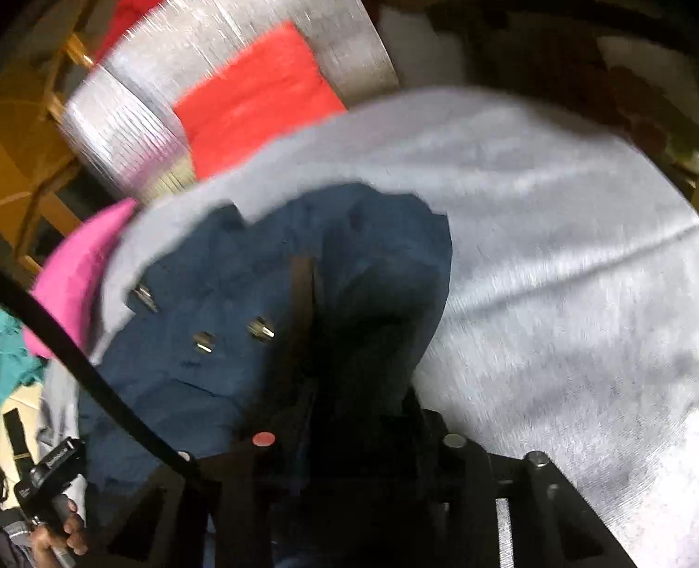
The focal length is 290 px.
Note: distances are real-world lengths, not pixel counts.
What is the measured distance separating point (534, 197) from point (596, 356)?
0.132 meters

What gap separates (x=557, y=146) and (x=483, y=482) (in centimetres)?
30.2

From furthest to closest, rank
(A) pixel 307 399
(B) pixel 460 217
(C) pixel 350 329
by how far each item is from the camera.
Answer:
(B) pixel 460 217 → (C) pixel 350 329 → (A) pixel 307 399

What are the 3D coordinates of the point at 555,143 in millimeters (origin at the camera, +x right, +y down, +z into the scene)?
(209, -151, 211)

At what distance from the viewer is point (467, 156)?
0.240m

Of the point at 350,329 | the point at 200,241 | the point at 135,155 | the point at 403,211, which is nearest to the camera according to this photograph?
the point at 350,329

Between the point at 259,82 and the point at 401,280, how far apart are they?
0.674m

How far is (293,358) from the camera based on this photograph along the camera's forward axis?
126 millimetres

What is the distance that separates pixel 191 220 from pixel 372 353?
482 millimetres

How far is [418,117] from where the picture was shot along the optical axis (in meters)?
0.344

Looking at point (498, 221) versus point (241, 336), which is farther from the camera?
point (498, 221)

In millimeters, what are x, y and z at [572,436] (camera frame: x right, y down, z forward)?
(101, 66, 86)

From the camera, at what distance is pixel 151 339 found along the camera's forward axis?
0.163 metres

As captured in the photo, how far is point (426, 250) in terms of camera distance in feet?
0.457

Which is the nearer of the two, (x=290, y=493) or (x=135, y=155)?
(x=290, y=493)

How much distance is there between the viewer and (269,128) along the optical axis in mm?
553

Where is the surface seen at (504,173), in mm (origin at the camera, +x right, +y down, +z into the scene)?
(133, -99, 208)

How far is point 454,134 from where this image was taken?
277 mm

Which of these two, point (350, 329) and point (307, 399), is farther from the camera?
point (350, 329)

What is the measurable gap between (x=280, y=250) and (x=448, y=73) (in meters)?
0.831

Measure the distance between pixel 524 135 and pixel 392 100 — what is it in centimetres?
29.9

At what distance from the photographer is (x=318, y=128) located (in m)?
0.485

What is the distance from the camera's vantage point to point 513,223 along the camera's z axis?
0.174m
